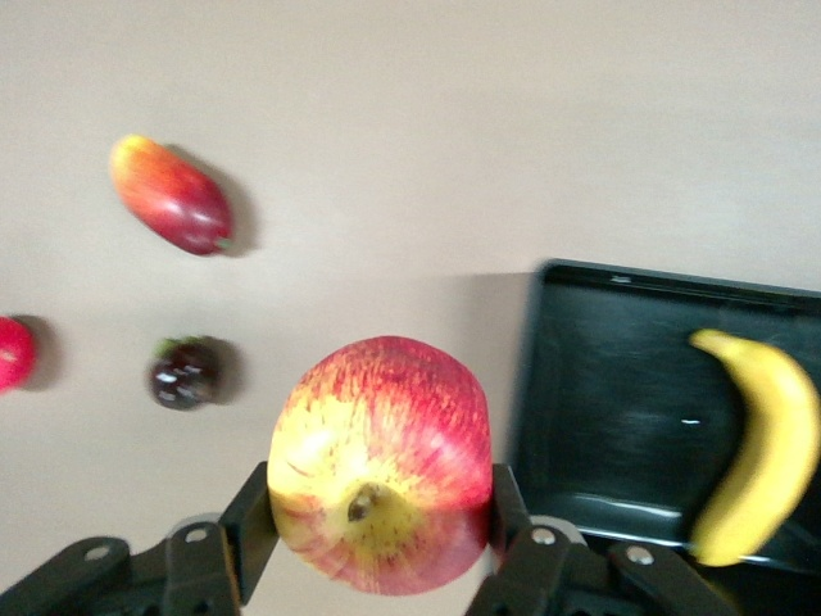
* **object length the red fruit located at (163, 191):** 11.7 cm
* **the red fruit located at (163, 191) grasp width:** 5.9 cm
